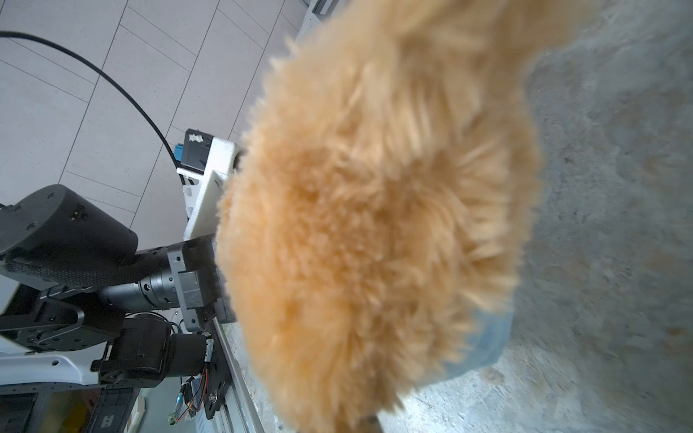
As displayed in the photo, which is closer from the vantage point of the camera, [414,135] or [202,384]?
[414,135]

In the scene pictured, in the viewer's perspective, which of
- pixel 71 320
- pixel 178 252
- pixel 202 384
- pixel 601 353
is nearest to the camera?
pixel 601 353

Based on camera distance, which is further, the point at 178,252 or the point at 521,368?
the point at 178,252

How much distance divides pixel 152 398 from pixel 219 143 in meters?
0.723

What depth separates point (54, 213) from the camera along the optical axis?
0.572 ft

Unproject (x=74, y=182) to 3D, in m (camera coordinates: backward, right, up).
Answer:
(-0.511, -0.542, 0.103)

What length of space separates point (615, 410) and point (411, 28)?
0.598 ft

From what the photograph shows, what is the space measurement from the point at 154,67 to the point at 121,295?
0.538 m

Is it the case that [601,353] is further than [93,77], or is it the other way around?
[93,77]

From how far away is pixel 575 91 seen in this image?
165 millimetres

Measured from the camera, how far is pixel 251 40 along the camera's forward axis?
0.613m

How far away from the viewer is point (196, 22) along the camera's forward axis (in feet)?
1.801

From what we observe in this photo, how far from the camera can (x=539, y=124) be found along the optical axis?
174 millimetres

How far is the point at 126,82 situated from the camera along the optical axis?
1.687ft

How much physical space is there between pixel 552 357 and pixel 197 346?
18.28 inches

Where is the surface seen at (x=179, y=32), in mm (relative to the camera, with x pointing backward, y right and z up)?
(-538, -339, 415)

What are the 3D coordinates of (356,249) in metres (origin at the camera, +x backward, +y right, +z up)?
(-0.051, 0.005, -0.003)

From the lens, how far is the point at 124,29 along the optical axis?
1.617 ft

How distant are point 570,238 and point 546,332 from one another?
55 mm

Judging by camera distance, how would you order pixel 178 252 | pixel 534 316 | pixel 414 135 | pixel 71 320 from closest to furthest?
pixel 414 135 → pixel 534 316 → pixel 178 252 → pixel 71 320

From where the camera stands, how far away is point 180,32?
1.767 ft

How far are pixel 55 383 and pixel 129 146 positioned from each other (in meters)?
0.436

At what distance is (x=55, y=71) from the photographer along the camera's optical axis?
1.508ft
